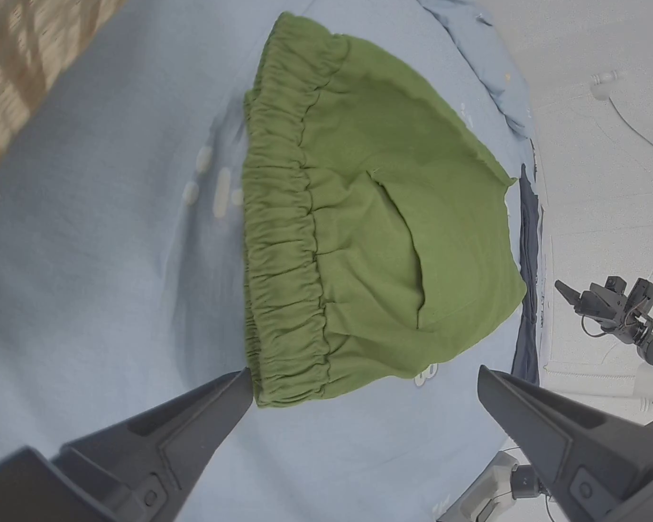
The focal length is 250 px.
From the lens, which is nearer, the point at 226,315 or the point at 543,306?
the point at 226,315

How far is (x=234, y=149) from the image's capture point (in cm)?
12.7

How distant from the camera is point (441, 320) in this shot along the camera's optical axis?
6.35 inches

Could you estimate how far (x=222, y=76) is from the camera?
0.394 ft

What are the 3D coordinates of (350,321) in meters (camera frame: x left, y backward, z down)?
(-0.011, -0.115, 0.029)

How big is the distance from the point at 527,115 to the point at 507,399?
36.46 inches

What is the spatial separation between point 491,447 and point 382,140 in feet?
1.947

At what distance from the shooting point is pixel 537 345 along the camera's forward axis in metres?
0.639

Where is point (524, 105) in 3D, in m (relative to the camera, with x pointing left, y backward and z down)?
(-0.616, -0.538, -0.505)

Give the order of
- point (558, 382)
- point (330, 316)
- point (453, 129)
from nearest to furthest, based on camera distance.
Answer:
point (330, 316) → point (453, 129) → point (558, 382)

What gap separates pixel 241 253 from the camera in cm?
12.9

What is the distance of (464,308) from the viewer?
0.623 feet

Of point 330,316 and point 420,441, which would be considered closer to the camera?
point 330,316

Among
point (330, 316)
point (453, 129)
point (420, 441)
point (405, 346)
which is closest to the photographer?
point (330, 316)

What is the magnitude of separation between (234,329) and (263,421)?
0.190ft

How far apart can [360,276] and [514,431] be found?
94 millimetres

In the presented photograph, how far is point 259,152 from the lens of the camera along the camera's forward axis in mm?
95

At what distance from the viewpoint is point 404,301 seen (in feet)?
0.451

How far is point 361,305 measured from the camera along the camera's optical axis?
120 millimetres

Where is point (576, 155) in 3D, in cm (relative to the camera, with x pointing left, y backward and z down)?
(-103.1, -65.0, -45.0)

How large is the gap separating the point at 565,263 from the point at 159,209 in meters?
1.127

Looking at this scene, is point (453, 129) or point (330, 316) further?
point (453, 129)

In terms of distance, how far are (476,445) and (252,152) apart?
502mm
